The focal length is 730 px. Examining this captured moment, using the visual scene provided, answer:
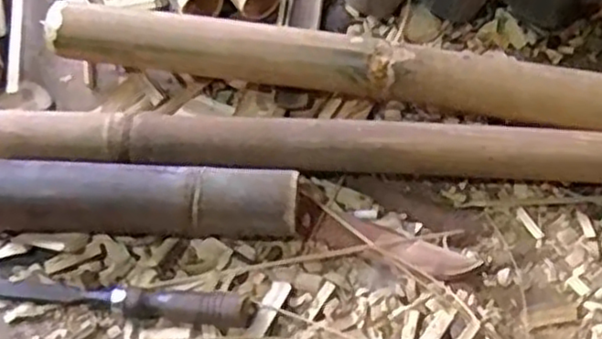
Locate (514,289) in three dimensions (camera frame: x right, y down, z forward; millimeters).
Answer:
(184, 104, 618)

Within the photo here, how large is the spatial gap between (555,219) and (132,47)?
41.5cm

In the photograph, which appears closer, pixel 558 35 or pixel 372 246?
pixel 372 246

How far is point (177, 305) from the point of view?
59.9 cm

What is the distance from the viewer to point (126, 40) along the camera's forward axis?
671 mm

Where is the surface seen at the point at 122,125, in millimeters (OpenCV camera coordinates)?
(-155, -39, 652)

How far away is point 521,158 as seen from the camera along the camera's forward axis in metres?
0.631

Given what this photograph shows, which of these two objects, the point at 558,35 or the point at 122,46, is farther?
the point at 558,35

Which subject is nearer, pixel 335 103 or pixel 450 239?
pixel 450 239

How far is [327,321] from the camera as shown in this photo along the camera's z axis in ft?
1.978

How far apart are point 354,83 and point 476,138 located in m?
0.130

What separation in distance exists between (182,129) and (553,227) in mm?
344

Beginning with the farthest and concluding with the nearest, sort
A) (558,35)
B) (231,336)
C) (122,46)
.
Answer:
(558,35) → (122,46) → (231,336)

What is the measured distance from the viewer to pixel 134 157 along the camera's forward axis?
653 mm

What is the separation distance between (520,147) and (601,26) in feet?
0.791

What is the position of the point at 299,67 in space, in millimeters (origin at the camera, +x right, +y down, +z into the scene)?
(-1, -96, 688)

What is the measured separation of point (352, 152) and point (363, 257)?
0.092 metres

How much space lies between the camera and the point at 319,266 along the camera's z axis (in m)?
0.631

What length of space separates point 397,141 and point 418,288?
12.7 centimetres

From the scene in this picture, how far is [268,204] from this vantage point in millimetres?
607

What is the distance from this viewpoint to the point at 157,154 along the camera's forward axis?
2.142 ft

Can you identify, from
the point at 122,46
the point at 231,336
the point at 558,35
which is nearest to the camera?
the point at 231,336

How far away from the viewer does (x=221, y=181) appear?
607mm
